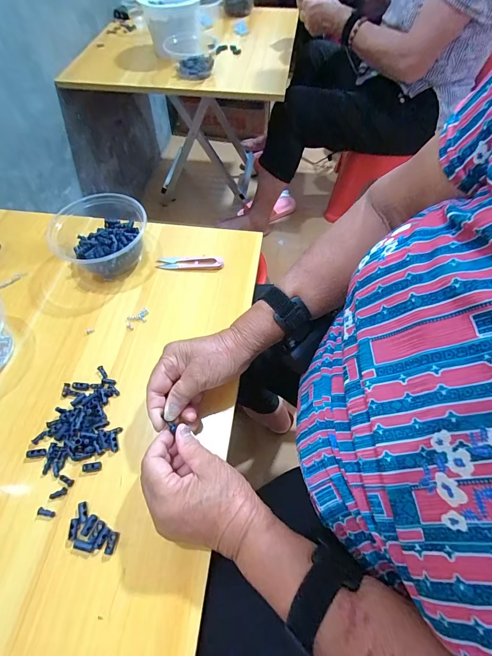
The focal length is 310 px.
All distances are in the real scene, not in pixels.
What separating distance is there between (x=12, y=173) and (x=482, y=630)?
941 millimetres

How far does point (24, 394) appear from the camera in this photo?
0.378 meters

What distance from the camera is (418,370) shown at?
0.190 m

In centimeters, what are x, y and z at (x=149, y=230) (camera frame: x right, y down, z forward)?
(-15.8, -15.9, 50.8)

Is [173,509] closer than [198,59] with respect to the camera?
Yes

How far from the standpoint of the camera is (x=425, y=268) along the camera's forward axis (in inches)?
7.71

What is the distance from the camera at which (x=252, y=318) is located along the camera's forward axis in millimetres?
334

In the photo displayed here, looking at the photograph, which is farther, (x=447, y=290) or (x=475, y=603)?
(x=447, y=290)

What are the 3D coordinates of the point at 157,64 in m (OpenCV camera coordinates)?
(-0.234, -0.695, 0.816)

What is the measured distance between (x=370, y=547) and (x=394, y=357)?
16.1 centimetres

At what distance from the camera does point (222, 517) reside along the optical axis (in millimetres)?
261

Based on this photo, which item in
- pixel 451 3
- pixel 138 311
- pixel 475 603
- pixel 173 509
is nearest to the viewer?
pixel 475 603

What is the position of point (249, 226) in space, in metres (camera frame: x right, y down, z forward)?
(0.013, -0.376, 1.148)

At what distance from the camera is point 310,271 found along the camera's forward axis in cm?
33.1

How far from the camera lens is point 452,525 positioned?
15.5 centimetres

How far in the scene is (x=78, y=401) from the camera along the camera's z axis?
1.207 feet

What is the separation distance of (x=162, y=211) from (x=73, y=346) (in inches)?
40.04

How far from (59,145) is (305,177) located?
3.204ft

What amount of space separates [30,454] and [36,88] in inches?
32.76

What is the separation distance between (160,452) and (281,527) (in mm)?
127

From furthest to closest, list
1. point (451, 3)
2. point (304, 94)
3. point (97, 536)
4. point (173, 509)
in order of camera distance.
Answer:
point (304, 94) → point (451, 3) → point (97, 536) → point (173, 509)

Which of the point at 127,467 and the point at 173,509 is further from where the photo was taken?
the point at 127,467

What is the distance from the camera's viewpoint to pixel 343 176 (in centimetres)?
118.9
